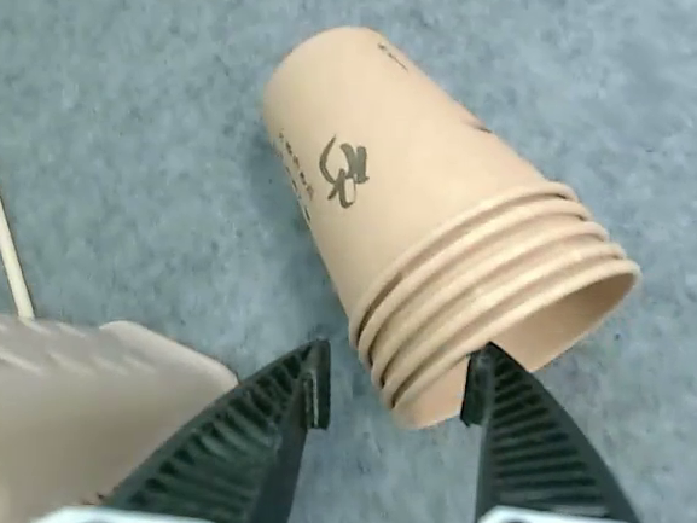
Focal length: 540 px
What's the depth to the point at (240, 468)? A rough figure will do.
Close to 9 cm.

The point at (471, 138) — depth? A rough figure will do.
About 15 cm.

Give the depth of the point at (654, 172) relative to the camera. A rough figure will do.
Looks like 18 cm.

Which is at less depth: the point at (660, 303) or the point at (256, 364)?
Pretty sure it's the point at (660, 303).

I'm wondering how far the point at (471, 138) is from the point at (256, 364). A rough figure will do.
Looks like 12 cm.

